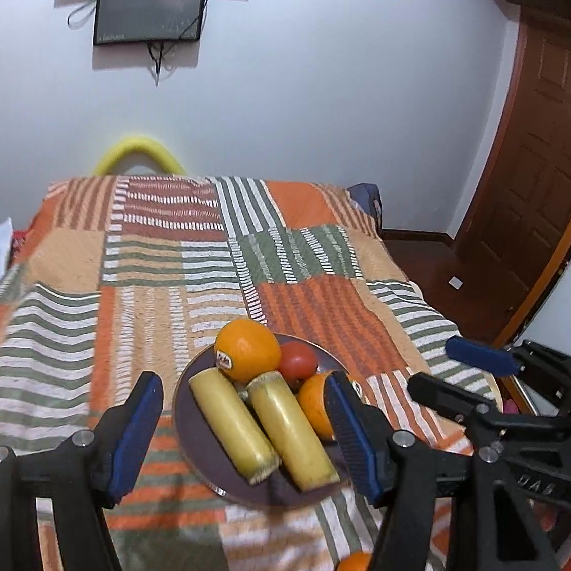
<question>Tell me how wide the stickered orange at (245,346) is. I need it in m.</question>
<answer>0.06m.</answer>
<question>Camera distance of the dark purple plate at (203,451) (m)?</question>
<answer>0.24m.</answer>
